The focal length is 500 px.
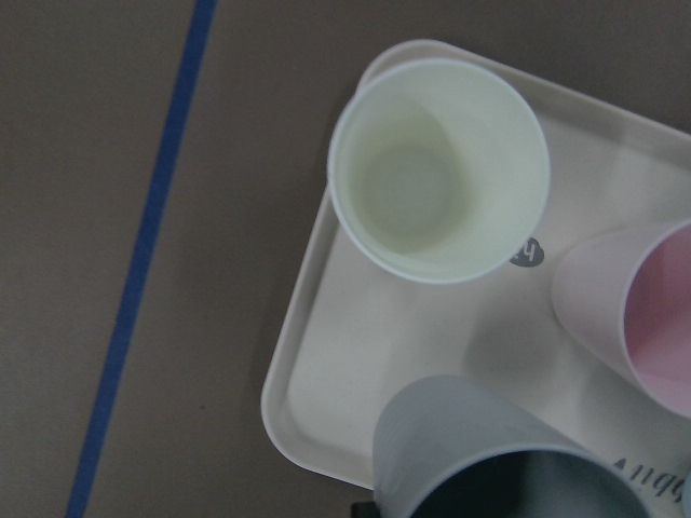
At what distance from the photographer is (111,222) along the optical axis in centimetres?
25.7

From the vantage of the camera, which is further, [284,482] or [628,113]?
[284,482]

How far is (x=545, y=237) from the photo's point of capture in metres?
0.26

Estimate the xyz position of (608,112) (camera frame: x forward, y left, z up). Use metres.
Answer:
(0.247, -0.130, 0.074)

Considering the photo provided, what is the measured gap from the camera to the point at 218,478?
0.27 m

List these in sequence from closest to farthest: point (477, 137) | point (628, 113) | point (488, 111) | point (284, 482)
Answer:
point (488, 111)
point (477, 137)
point (628, 113)
point (284, 482)

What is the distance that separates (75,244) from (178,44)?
11.4 cm

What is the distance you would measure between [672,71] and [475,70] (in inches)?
6.16

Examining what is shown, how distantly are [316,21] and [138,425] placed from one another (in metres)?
0.23

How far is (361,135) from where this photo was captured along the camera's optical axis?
0.675ft

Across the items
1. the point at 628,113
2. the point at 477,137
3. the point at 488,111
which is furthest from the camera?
the point at 628,113

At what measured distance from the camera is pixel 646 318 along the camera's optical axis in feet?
0.85

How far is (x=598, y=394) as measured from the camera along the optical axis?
26.8cm

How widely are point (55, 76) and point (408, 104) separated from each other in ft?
0.59

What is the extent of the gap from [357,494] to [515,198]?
17.8 cm

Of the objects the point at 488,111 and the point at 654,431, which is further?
the point at 654,431

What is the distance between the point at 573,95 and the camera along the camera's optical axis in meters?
0.24

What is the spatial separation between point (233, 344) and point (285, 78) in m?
0.14

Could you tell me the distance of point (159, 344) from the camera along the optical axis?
262 mm

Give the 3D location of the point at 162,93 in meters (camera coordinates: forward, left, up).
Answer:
(0.253, 0.093, 0.085)

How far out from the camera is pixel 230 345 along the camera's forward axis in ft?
0.86

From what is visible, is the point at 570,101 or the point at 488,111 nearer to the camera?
the point at 488,111

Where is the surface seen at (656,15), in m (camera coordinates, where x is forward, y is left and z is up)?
(0.255, -0.159, 0.126)
